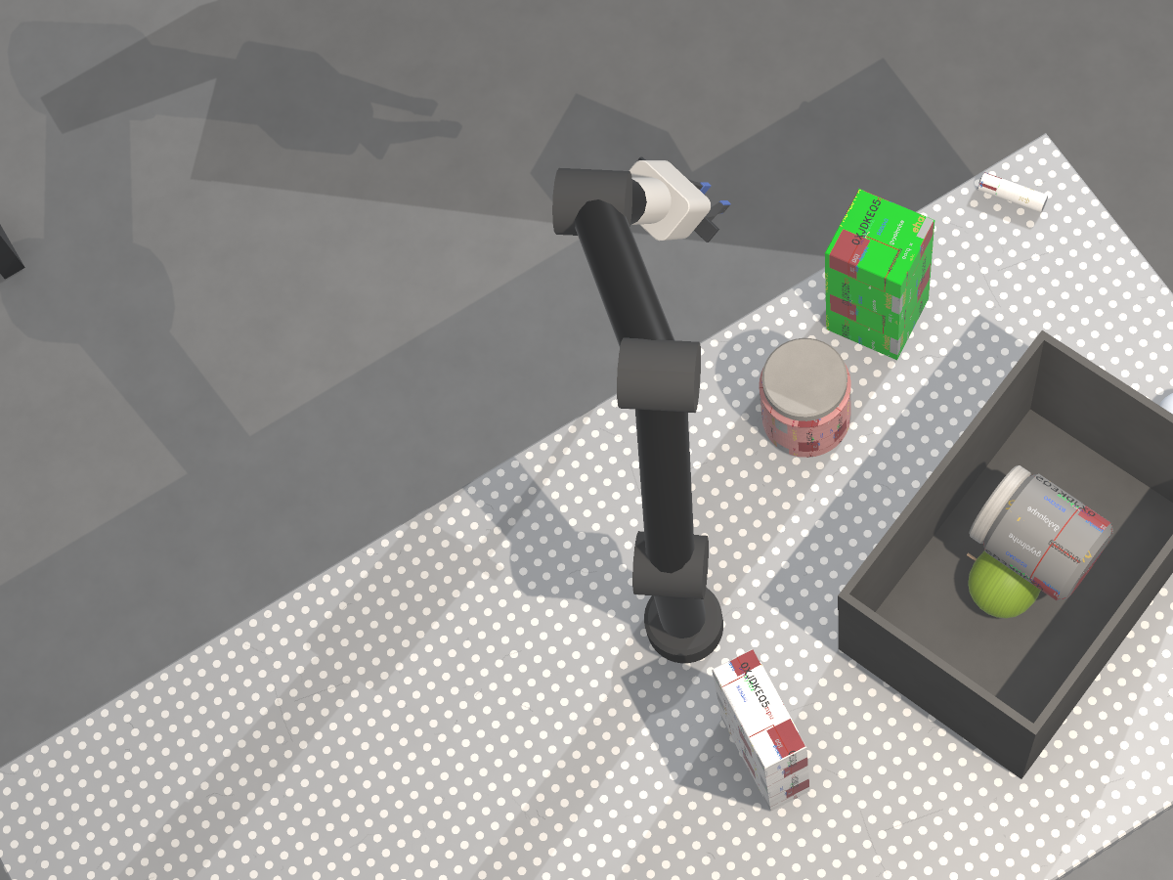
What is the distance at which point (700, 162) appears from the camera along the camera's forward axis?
3.160 meters

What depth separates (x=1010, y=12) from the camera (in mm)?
3191

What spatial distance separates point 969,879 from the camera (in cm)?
208.6

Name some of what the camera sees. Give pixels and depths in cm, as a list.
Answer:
- box (878,273): 210.5 cm

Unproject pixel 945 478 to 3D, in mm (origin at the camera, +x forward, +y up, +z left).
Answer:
(2071, -34, -312)

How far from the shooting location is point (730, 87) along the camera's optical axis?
3195 millimetres

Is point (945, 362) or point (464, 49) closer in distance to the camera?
point (945, 362)

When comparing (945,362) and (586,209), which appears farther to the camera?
(945,362)

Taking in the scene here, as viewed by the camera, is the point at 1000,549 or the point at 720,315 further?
the point at 720,315

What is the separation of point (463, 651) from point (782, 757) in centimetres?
37.2

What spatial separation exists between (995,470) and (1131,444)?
0.135 metres

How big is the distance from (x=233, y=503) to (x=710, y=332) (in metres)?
0.651

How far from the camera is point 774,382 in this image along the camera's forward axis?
7.066ft

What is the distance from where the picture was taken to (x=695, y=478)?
224.2 centimetres

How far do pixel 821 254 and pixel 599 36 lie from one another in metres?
0.446

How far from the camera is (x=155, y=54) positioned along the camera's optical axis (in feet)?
10.841

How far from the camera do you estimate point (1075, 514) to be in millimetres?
2047

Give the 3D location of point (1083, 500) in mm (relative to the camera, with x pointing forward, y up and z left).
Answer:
(2193, -55, -457)
